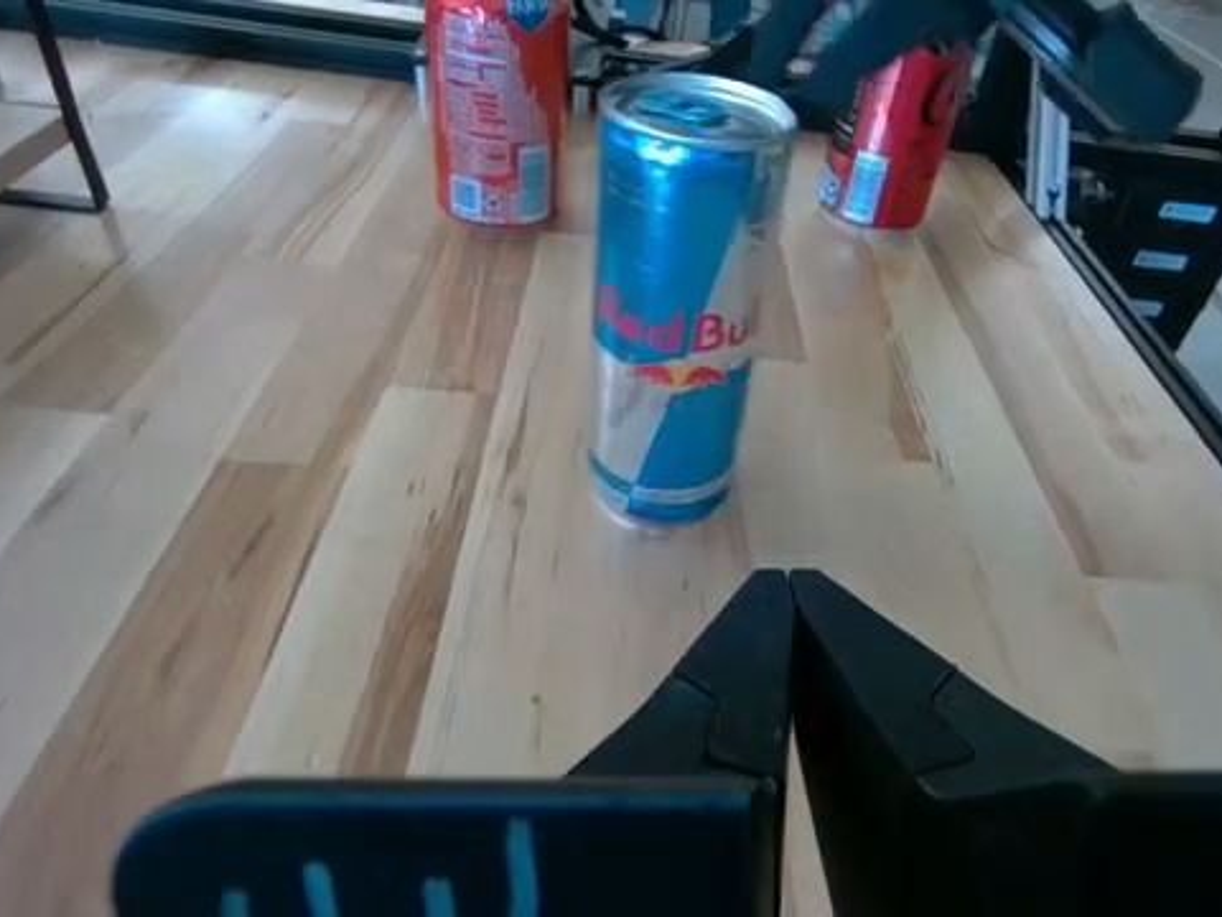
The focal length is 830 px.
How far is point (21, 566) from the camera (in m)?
0.241
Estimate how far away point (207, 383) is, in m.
0.314
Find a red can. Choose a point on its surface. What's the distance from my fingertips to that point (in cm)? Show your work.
Where the fingertips would meet: at (792, 609), depth ~ 11.0 cm
Red can: at (497, 39), depth ~ 36.3 cm
Ahead = object depth - fingertip depth = 36.3 - 11.0 = 25.3 cm
Right of the fingertips ~ -10.7 cm
Down from the fingertips ~ -20.8 cm
Distance = sqrt(ahead**2 + right**2 + down**2) = sqrt(25.3**2 + (-10.7)**2 + (-20.8)**2) = 34.5 cm
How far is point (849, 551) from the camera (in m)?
0.295
